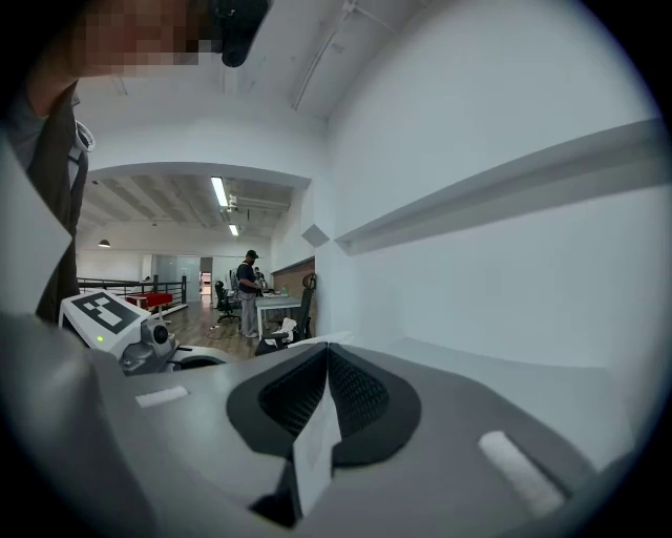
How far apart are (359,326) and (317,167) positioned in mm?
1708

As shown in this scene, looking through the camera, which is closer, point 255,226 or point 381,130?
point 381,130

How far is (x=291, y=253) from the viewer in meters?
3.226

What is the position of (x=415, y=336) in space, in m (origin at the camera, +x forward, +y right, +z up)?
(0.862, 0.494, -0.431)

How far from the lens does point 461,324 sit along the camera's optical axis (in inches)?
24.84

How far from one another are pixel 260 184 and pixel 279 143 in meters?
2.096

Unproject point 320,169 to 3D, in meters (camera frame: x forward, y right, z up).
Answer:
(1.525, -0.144, 1.022)

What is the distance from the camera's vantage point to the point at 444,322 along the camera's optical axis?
0.711m

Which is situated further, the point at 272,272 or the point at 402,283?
the point at 272,272

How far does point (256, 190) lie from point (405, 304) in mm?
3950

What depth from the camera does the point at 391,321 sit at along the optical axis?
1.048 metres

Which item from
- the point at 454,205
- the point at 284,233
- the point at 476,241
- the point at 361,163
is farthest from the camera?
the point at 284,233

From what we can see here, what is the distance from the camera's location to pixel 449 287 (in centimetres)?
70.2

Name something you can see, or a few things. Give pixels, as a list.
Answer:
- tissue [312,451]
- person [247,290]

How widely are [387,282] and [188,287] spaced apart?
23.311ft

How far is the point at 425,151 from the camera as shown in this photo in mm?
629

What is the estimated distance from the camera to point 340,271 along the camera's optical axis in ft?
4.896

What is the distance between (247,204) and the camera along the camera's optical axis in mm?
3269
